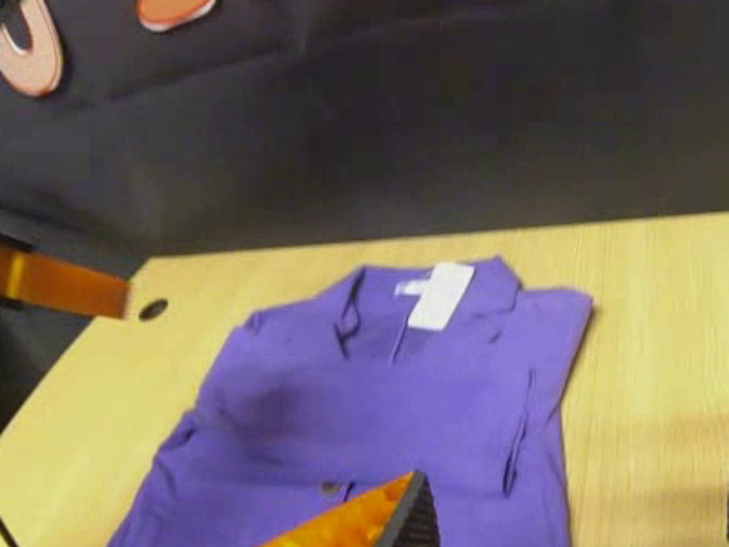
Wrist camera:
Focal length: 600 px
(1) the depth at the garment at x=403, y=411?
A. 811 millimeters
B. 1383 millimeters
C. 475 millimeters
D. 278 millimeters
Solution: C
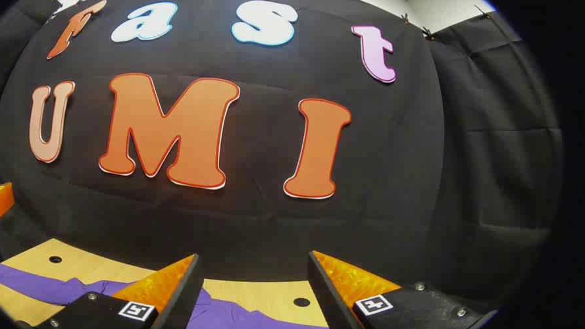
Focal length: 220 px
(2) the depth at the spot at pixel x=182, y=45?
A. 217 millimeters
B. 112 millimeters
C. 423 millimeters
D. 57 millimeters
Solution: C
